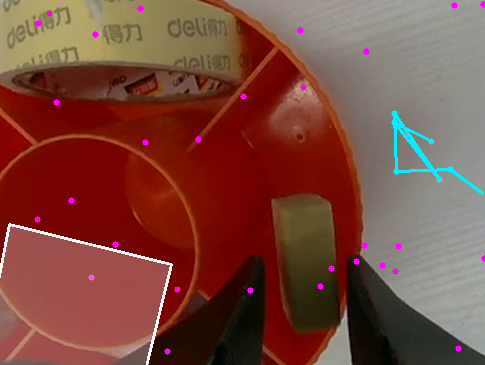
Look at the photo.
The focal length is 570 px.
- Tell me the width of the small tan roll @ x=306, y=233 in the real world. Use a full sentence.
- The breadth of the small tan roll @ x=306, y=233 is about 14 mm.
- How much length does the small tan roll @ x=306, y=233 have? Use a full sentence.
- The overall length of the small tan roll @ x=306, y=233 works out to 35 mm.
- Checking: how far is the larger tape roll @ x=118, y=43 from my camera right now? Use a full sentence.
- The larger tape roll @ x=118, y=43 is at a depth of 131 mm.
